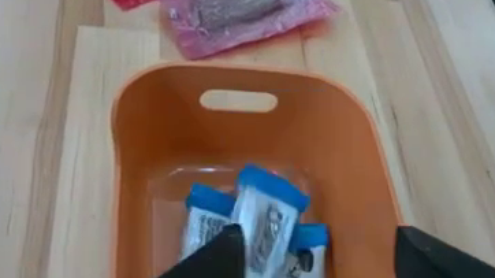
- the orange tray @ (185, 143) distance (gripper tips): 11.1 centimeters
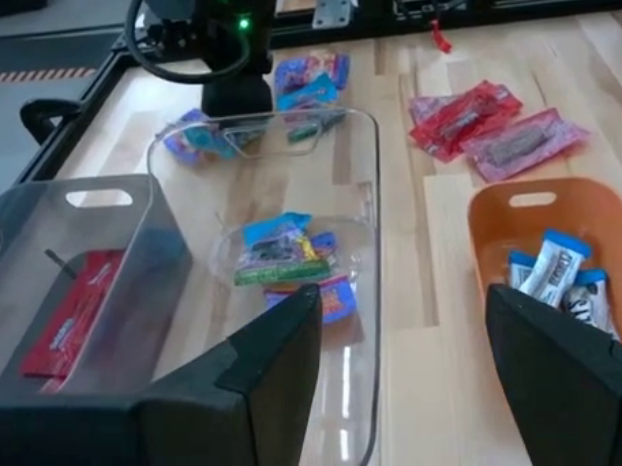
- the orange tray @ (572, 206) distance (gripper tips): 26.0 centimeters
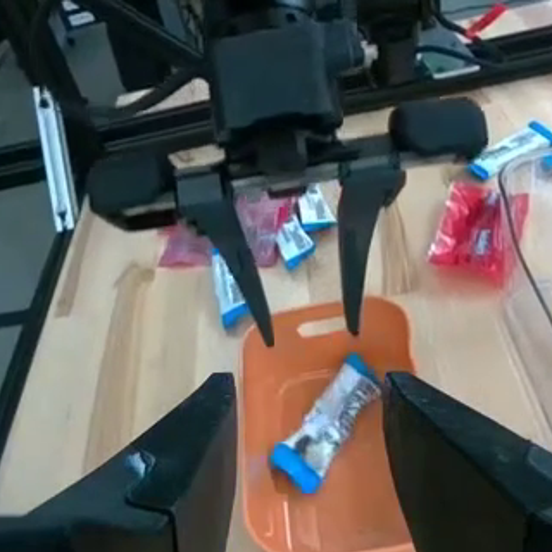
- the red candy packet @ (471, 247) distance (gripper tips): 36.7 centimeters
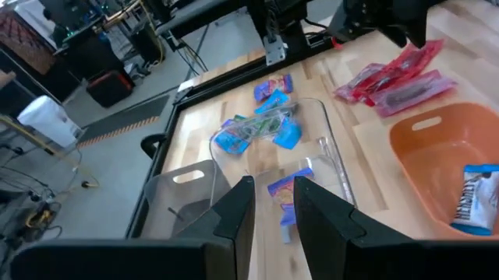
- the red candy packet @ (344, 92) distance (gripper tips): 41.7 centimeters
